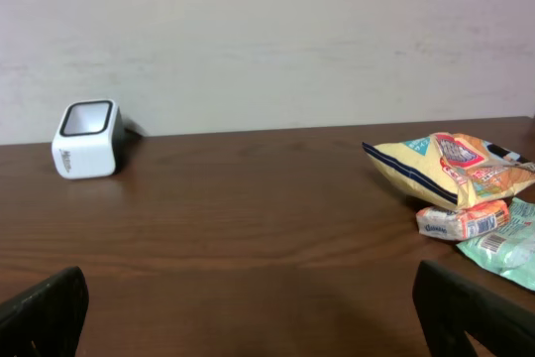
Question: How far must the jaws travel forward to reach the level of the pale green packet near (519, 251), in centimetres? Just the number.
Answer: 17.2

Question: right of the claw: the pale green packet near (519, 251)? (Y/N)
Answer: Y.

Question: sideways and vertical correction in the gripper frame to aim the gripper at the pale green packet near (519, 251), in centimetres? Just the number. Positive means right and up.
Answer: (25.6, -11.6)

